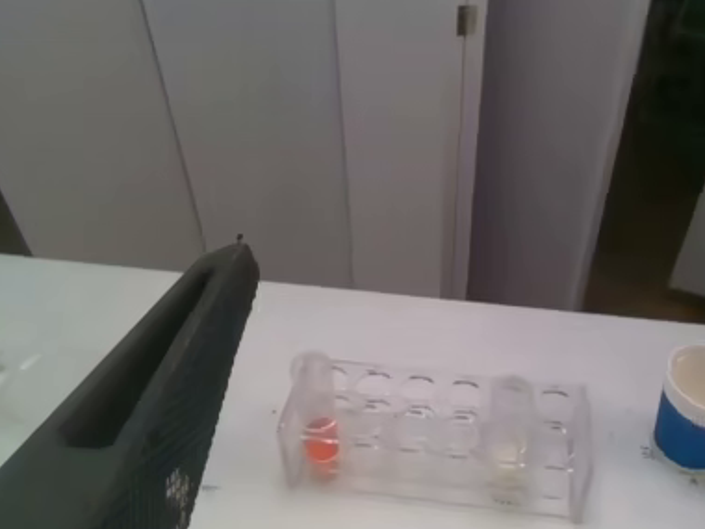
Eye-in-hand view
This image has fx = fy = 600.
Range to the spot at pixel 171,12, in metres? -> The distance from the camera to the spot at pixel 171,12 is 1.276 metres.
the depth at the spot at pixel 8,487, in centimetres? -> The spot at pixel 8,487 is at a depth of 7.5 centimetres.
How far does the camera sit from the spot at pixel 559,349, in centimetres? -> The depth of the spot at pixel 559,349 is 58.2 centimetres.
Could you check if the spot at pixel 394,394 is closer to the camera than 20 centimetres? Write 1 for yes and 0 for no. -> 0
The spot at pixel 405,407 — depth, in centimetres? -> The spot at pixel 405,407 appears at a camera distance of 47.2 centimetres.
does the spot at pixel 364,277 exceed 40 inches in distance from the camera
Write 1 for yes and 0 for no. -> 1
